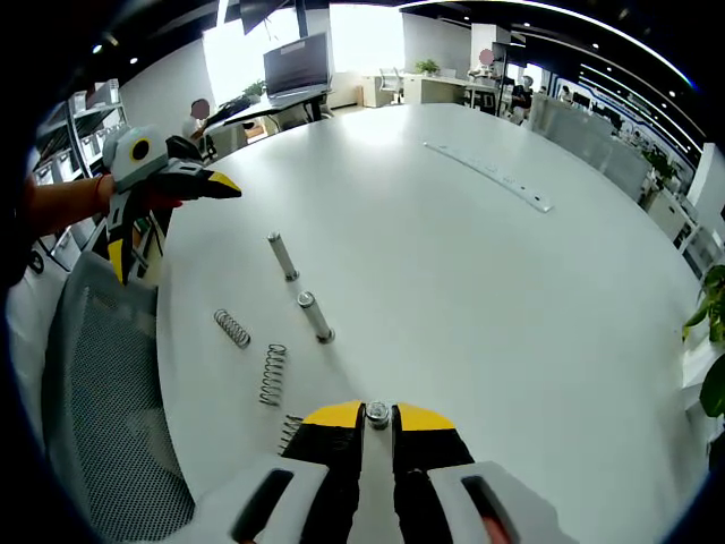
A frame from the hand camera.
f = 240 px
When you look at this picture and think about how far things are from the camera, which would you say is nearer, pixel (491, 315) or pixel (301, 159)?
pixel (491, 315)
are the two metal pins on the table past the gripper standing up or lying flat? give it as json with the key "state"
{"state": "standing up"}
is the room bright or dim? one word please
bright
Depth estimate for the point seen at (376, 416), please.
approx. 104 millimeters
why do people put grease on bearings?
it cuts down friction and wear so the parts turn smoothly and last longer.
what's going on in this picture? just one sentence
a fisheye view of a white table in an office, with metal pins and springs on it, a gripper with yellow tips holding a metal piece in front, and another similar gripper held in someone's hand on the left.
